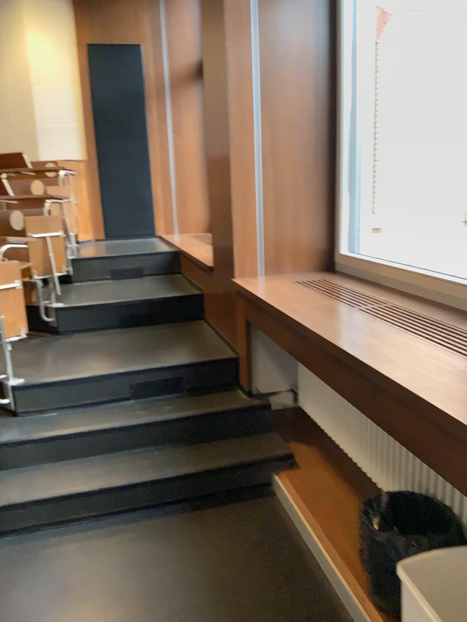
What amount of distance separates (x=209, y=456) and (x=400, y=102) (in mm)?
2222

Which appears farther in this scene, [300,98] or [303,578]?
[300,98]

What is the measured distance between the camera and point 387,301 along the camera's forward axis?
95.3 inches

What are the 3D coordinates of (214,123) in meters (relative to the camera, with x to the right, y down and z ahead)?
(-0.13, -1.24, 3.55)

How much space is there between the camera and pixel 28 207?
408 centimetres

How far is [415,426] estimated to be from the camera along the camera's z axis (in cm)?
145

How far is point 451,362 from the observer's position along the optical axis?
63.3 inches

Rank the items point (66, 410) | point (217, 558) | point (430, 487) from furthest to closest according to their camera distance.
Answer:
1. point (66, 410)
2. point (217, 558)
3. point (430, 487)

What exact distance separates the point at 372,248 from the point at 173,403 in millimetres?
1488

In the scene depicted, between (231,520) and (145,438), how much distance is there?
2.12 feet

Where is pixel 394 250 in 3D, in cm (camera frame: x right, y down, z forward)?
(98, -37, 328)

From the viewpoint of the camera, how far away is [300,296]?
260cm

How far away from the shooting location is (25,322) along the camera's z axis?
2981mm

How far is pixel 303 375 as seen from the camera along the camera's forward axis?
328cm

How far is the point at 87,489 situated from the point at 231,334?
133 cm

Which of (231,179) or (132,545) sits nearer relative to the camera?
(132,545)

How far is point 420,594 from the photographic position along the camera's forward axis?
4.79ft

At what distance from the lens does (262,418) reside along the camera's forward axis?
119 inches

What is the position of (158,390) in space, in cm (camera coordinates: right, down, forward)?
(-44, 46, 315)

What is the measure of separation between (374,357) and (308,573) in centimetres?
101

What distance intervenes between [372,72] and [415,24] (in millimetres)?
346

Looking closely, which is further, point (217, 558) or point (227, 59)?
point (227, 59)

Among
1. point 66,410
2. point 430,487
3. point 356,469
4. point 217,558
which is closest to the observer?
point 430,487
